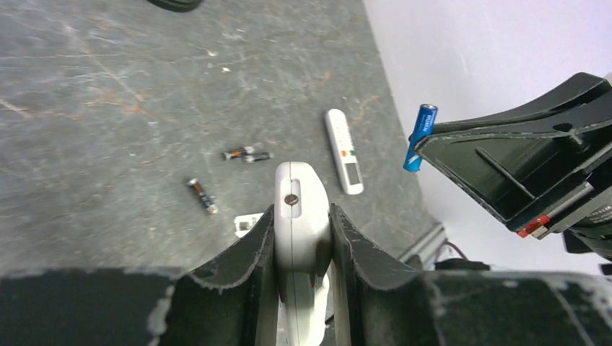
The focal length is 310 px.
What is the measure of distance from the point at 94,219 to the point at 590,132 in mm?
349

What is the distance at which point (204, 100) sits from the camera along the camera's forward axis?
35.7 centimetres

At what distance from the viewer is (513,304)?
32 millimetres

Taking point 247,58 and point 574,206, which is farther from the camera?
point 247,58

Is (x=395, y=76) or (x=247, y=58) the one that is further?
(x=395, y=76)

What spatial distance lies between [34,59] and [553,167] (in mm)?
384

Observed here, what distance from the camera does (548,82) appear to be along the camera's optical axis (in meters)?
0.64

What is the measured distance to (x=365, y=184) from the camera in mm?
577

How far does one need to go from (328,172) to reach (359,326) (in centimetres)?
43.6

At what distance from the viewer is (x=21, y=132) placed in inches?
9.00

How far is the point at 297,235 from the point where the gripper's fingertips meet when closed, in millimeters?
44

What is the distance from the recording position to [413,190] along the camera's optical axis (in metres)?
0.73

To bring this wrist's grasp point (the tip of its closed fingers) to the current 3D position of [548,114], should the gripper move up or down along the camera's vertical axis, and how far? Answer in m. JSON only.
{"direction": "up", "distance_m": 0.056}

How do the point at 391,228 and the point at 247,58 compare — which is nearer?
the point at 247,58

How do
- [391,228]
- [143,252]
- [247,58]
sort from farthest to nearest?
1. [391,228]
2. [247,58]
3. [143,252]

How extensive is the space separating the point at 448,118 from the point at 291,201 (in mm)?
755

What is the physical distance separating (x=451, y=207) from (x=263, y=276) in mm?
813

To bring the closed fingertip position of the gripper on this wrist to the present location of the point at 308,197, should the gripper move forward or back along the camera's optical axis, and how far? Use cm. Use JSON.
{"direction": "back", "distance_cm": 3.7}

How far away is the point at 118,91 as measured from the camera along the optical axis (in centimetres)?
28.7

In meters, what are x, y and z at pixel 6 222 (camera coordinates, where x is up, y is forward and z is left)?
(-0.034, 0.212, 0.209)

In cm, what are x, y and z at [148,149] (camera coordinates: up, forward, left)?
(2.3, 29.5, 15.5)

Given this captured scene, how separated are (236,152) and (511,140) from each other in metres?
0.27

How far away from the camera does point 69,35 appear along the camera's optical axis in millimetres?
268

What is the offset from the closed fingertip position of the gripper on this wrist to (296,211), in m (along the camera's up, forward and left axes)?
(0.006, -0.040, 0.003)

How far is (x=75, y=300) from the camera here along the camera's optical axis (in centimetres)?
3.2

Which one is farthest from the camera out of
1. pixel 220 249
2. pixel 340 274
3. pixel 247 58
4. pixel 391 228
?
pixel 391 228

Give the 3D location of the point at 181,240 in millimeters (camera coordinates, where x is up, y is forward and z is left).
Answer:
(-65, 298, 124)
